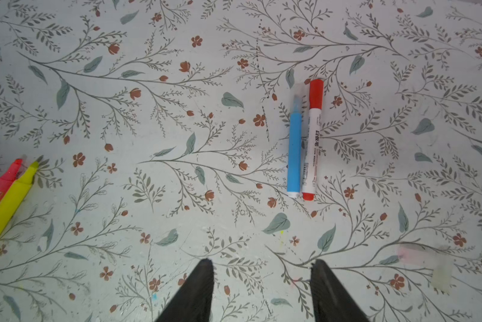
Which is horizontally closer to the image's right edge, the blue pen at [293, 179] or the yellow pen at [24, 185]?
The blue pen.
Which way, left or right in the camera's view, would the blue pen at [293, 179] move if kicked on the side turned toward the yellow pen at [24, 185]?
Right.
